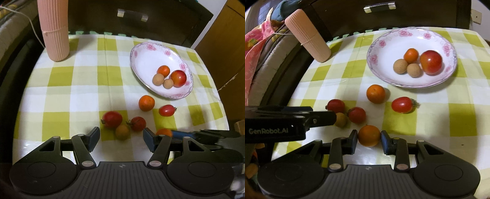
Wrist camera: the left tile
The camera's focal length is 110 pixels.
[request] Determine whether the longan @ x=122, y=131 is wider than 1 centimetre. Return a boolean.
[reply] True
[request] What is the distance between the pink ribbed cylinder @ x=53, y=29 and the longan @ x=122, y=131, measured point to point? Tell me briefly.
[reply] Looks like 22.8 centimetres.
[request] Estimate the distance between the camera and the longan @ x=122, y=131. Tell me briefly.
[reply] Its depth is about 18.6 centimetres.
